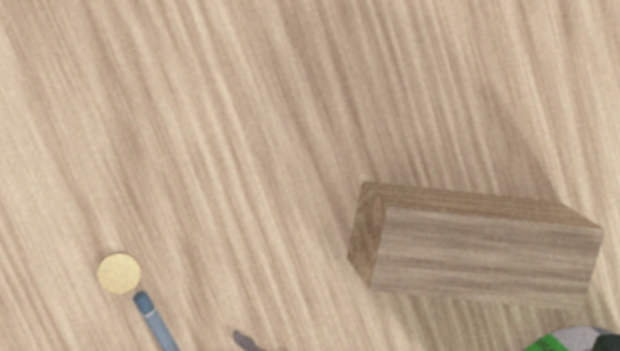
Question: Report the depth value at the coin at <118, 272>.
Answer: 41.5 centimeters

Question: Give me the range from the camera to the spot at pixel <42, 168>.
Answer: 39.8 centimeters

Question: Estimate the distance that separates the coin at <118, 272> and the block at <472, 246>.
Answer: 15.3 centimeters

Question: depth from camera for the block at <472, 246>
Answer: 40.5 centimeters

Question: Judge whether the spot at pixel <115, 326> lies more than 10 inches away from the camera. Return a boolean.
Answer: true

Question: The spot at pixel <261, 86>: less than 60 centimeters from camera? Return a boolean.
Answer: true

